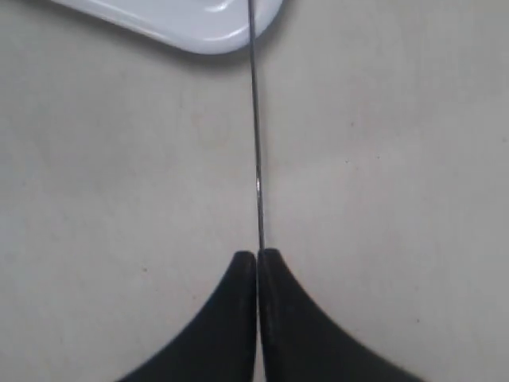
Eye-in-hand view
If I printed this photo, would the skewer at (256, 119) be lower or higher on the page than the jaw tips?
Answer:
higher
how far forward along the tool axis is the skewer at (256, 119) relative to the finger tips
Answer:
about 75 millimetres
